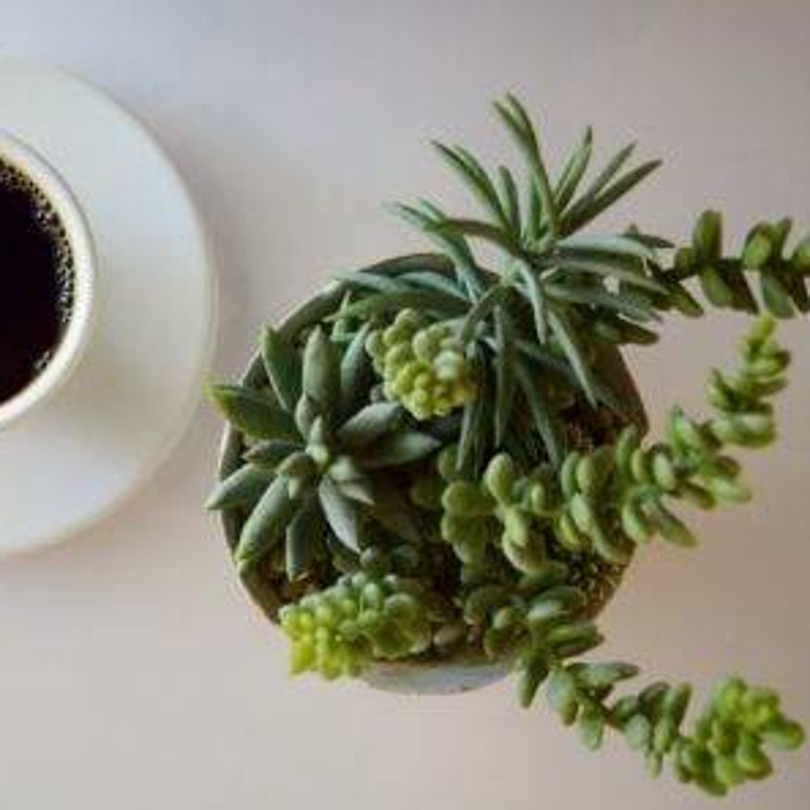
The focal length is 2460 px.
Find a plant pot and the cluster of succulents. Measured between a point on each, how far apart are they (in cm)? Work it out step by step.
Plant pot: pixel (410, 666), depth ≈ 66.4 cm
Cluster of succulents: pixel (508, 445), depth ≈ 63.8 cm
Difference in the image plane ≈ 6.4 cm
Depth difference = 66.4 - 63.8 = 2.6 cm
Straight-line distance = sqrt(difference in the image plane^2 + depth difference^2) = sqrt(6.4^2 + 2.6^2) = 6.9 cm
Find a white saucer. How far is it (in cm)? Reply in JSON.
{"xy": [50, 437], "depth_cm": 72.7}
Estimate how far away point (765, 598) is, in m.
0.750
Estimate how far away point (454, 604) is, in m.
0.649
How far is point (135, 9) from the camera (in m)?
0.750
